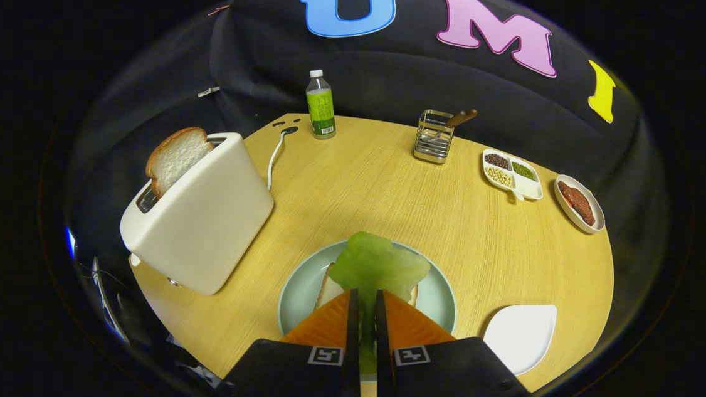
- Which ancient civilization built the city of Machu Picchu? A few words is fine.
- The Inca
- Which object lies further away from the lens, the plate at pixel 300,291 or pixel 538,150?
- pixel 538,150
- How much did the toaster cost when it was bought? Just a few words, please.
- Can't tell from the photo
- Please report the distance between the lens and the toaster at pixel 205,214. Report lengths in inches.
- ~7.9 inches
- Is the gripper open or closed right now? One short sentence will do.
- The gripper is closed, pinching a green leafy item.
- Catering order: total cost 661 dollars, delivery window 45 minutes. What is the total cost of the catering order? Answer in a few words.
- 661 dollars
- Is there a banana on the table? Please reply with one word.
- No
